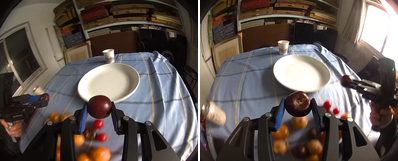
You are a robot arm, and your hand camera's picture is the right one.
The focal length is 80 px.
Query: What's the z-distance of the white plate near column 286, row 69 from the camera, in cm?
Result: Maybe 35.7 cm.
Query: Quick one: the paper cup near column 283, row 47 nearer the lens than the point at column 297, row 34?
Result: Yes
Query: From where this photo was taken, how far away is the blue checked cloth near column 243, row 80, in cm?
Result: That's 28.1 cm.
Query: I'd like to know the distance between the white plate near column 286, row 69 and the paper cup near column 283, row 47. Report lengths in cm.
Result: About 17.0 cm.
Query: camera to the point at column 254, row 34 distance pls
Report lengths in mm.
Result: Approximately 878 mm.
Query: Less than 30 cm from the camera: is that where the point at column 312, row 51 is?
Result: No
